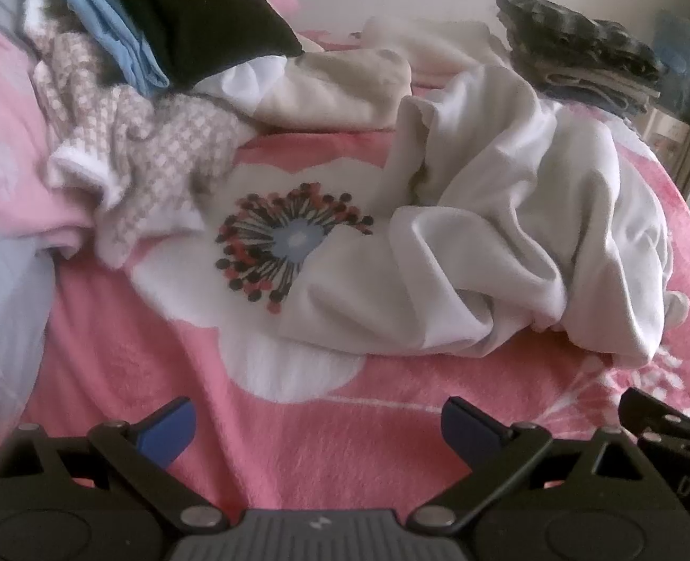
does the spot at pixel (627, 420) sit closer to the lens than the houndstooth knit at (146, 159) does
Yes.
